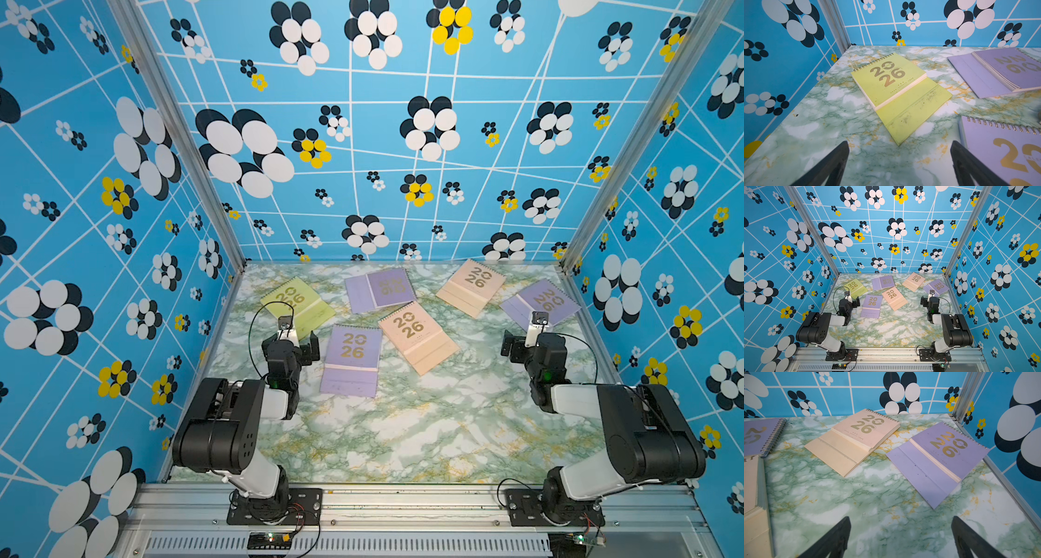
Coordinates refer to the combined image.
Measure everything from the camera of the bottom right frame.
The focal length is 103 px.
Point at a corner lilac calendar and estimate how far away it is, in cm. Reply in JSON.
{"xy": [945, 452], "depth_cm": 25.2}
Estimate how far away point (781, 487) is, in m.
0.191
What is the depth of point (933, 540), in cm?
15.2
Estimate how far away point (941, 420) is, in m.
0.374
